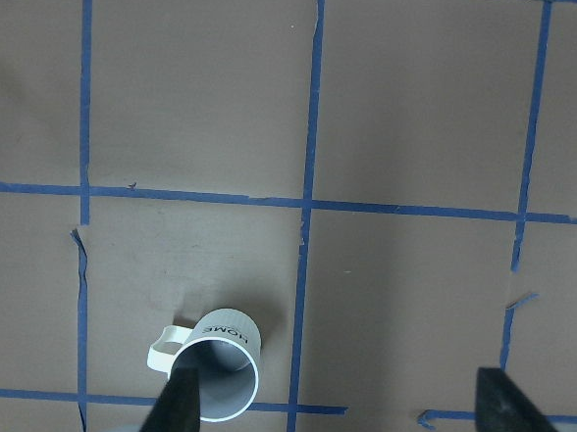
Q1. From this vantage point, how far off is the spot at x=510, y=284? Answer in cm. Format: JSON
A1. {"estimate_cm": 51.1}

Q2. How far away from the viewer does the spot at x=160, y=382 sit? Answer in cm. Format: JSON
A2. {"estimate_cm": 52.2}

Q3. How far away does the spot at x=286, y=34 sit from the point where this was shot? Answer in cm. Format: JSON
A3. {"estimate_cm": 47.9}

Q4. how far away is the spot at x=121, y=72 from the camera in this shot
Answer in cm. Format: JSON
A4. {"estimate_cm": 48.2}

